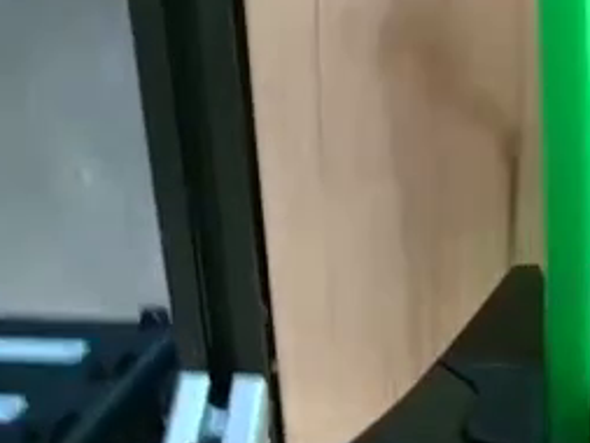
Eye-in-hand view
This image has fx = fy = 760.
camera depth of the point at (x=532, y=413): 0.063m
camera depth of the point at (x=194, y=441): 0.173m
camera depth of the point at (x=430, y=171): 0.145m
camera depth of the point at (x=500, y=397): 0.066m
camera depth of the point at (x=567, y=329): 0.071m
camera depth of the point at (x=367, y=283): 0.158m
